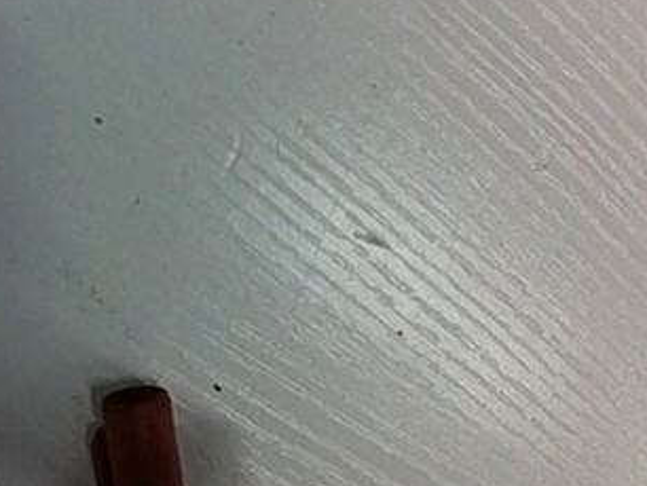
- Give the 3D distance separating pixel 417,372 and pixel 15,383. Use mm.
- 67 mm
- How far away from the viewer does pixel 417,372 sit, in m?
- 0.124 m
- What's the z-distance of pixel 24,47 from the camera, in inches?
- 4.0 in
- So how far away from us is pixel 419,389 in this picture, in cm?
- 12.4 cm
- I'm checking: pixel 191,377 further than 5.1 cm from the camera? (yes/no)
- yes
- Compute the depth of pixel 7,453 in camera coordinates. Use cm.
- 10.8 cm
